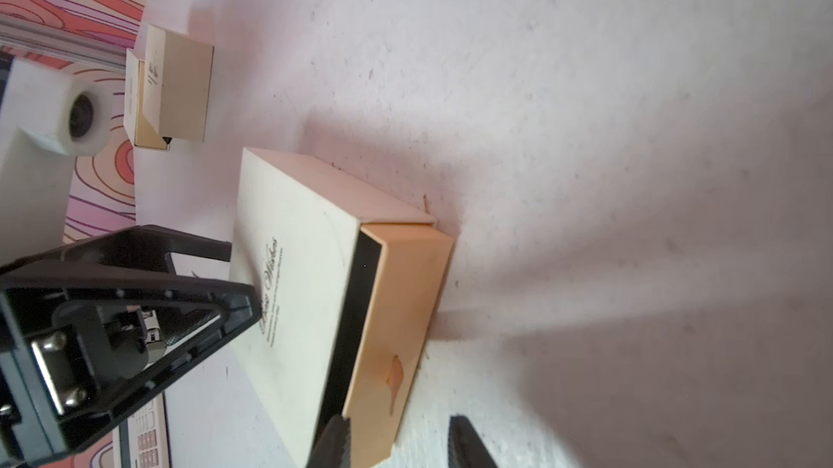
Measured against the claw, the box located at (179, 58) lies left.
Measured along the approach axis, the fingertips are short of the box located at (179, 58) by 26.0 cm.
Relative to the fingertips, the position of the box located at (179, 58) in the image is higher.
